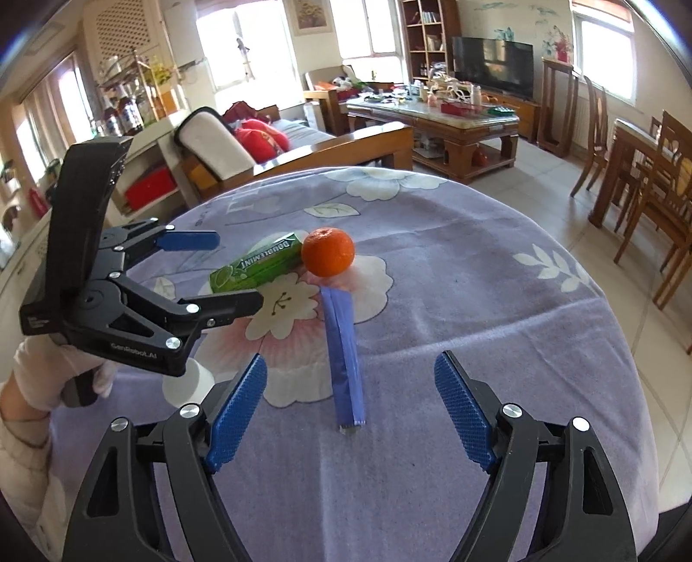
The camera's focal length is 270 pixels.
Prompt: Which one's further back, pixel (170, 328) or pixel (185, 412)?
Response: Pixel (170, 328)

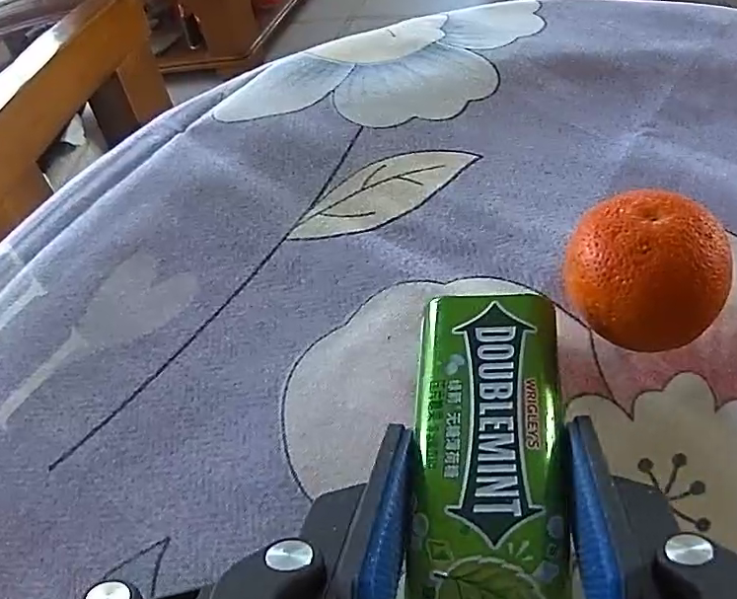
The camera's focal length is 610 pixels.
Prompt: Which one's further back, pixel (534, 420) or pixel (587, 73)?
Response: Pixel (587, 73)

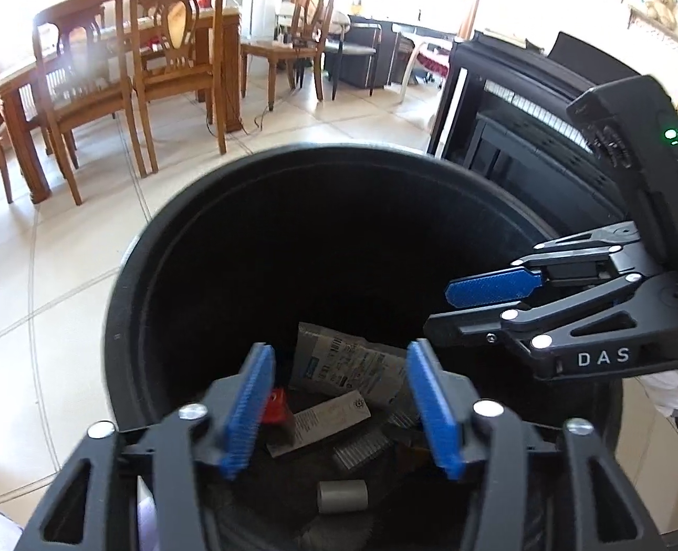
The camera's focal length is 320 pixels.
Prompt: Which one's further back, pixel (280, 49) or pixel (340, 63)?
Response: Pixel (340, 63)

